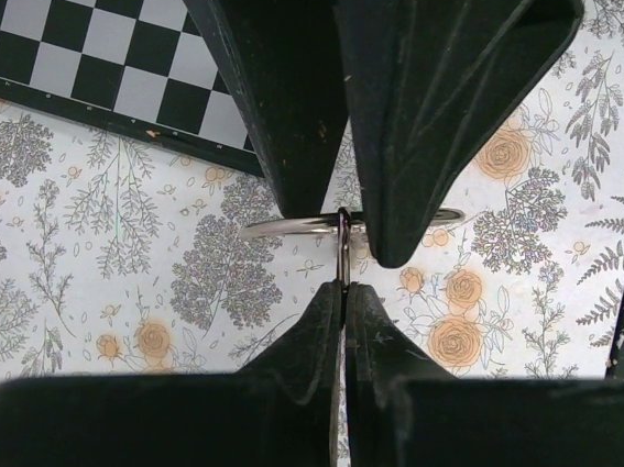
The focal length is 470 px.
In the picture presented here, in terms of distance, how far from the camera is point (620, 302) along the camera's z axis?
32.6 centimetres

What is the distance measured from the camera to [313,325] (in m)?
0.105

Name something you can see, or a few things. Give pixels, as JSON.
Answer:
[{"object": "ring", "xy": [269, 228]}]

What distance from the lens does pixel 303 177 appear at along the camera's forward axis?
0.471ft

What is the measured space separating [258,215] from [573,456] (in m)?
0.353

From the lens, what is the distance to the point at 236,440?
32 millimetres

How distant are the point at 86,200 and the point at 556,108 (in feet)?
1.231

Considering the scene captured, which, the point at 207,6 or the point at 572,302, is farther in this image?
the point at 572,302

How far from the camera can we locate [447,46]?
3.81 inches

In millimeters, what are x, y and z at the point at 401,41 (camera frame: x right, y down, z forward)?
(16, -34, 83)

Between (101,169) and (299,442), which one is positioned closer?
(299,442)

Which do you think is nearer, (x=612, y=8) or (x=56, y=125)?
(x=612, y=8)

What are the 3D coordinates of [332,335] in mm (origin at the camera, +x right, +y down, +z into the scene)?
(5, 21, 99)

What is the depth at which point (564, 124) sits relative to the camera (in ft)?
1.091

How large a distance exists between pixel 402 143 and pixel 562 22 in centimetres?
5.0

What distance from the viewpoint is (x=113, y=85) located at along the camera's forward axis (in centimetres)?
37.4

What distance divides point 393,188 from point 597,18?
0.327 meters

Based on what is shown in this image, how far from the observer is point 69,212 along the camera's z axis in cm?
40.5
